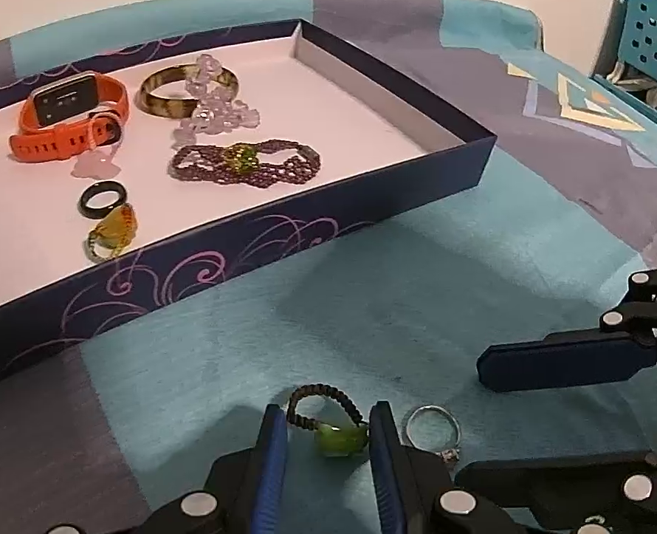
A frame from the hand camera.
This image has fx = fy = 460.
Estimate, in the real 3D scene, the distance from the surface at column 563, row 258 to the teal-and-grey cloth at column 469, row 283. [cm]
About 6.1 centimeters.

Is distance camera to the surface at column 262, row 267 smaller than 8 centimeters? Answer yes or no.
No.

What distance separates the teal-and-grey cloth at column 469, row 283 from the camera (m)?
That's 0.179 meters.

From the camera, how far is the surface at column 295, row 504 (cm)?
It's roughly 11.2 centimeters from the lens.

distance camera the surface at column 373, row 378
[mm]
About 144 millimeters.

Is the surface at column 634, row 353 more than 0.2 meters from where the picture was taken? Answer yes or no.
No.

